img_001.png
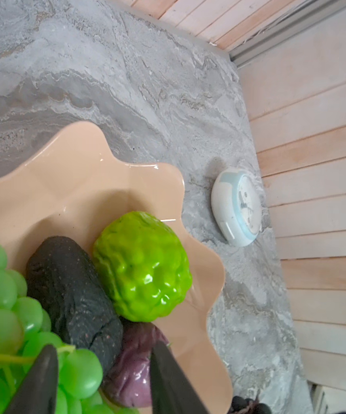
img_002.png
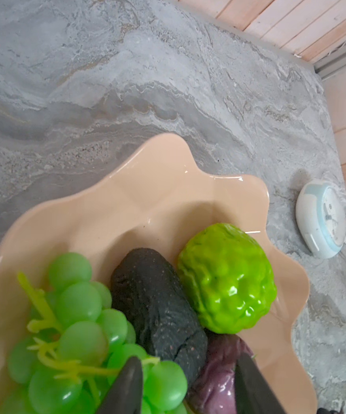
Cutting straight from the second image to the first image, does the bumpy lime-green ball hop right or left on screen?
left
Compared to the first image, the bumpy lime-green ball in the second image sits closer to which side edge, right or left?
right
